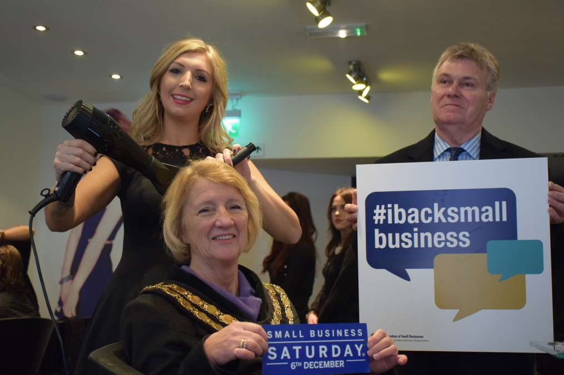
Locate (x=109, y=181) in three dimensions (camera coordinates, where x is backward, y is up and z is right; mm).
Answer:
(-1829, 18, -524)

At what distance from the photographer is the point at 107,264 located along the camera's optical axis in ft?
22.8

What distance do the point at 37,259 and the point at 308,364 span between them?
2.67 ft

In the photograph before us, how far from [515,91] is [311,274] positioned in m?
3.62

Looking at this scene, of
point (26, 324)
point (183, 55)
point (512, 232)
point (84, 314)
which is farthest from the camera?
point (84, 314)

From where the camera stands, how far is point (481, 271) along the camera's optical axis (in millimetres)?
1640

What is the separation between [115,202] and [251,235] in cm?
568

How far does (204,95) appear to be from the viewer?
196 centimetres

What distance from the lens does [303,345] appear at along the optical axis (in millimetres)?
1259

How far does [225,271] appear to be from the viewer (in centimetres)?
162

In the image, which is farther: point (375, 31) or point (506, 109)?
point (506, 109)

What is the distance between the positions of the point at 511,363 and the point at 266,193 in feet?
2.85

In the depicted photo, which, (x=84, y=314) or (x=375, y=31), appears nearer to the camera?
(x=375, y=31)

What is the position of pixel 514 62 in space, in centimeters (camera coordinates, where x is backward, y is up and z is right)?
(-590, 123, 228)

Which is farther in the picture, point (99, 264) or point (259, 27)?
point (99, 264)

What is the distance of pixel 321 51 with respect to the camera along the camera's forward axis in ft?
18.7

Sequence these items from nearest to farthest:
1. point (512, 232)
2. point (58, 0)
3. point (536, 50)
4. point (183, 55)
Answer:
1. point (512, 232)
2. point (183, 55)
3. point (58, 0)
4. point (536, 50)

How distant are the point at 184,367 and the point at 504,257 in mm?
908

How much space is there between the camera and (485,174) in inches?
65.2

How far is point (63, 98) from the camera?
7551mm

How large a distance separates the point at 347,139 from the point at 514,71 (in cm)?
197

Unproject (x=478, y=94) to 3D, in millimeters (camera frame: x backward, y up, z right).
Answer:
(-1926, 296, 627)

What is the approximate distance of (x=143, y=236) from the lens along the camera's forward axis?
180cm
